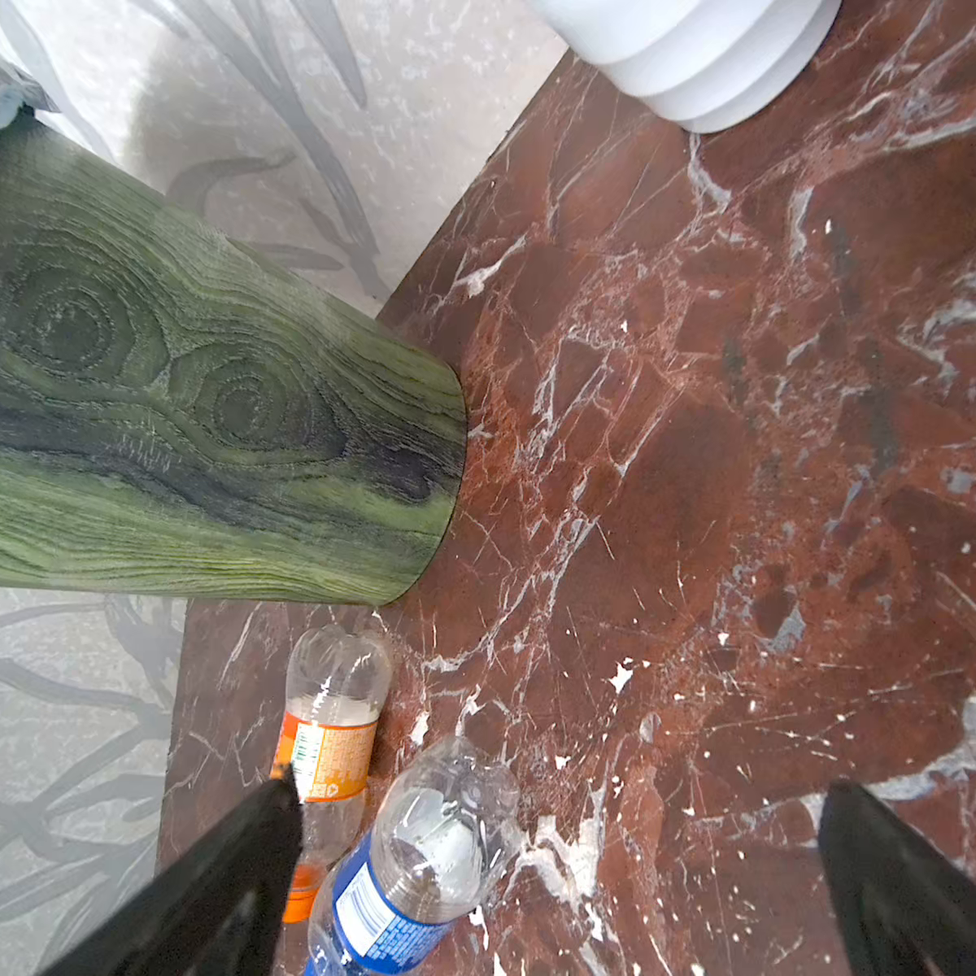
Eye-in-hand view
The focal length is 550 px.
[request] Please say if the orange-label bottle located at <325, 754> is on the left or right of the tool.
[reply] Left.
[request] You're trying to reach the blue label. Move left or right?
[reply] Left.
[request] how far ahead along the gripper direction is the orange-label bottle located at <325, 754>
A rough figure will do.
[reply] 16 cm.
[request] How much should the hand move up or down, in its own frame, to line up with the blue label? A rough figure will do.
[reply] Down: 18 cm.
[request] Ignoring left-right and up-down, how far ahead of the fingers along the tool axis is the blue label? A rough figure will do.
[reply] 7 cm.
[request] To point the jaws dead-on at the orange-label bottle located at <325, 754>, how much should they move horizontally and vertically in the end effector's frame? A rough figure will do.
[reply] Left: 13 cm, down: 19 cm.
